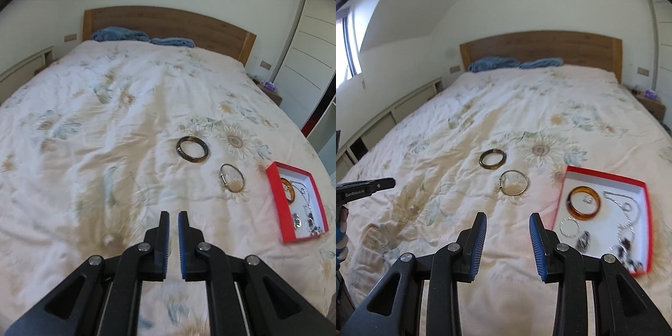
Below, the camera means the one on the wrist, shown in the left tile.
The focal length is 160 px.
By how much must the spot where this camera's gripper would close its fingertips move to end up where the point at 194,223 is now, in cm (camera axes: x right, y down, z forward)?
(4.0, 5.5, 12.7)

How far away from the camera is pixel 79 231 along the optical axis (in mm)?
191

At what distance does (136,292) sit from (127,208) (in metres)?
0.21

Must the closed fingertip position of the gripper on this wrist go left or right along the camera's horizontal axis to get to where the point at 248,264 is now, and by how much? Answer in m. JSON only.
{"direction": "right", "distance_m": 0.034}

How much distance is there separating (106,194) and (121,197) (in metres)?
0.03

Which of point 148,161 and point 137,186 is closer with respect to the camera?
point 137,186

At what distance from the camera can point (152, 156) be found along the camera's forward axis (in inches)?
13.12

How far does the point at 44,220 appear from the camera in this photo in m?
0.18

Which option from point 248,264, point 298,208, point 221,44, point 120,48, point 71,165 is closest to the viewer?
point 248,264

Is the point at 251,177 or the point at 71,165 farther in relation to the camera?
the point at 251,177

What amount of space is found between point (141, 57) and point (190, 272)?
1080 millimetres

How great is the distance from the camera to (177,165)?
0.33m

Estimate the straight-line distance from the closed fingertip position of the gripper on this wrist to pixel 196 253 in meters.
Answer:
0.06

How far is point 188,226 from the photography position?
96mm

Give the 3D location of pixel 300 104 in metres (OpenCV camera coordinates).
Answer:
(1.412, -0.703, 1.164)

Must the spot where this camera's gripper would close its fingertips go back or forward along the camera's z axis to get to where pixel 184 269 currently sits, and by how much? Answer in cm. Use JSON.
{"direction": "back", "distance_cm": 6.4}

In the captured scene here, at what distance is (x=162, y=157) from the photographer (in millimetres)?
334

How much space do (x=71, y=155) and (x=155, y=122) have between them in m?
0.22

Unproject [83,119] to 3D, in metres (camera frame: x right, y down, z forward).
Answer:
(-0.218, -0.127, 0.354)

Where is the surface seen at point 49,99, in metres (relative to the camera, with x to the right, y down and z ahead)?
(-0.453, -0.266, 0.436)

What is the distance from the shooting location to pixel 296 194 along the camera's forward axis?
341mm

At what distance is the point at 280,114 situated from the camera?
68.3 cm

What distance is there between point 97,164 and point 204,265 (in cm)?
26.2

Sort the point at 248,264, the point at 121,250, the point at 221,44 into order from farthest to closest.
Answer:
the point at 221,44 > the point at 121,250 > the point at 248,264

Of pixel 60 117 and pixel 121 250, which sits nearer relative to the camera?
pixel 121 250

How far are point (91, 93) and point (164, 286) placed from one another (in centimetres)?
54.2

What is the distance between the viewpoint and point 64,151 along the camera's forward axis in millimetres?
280
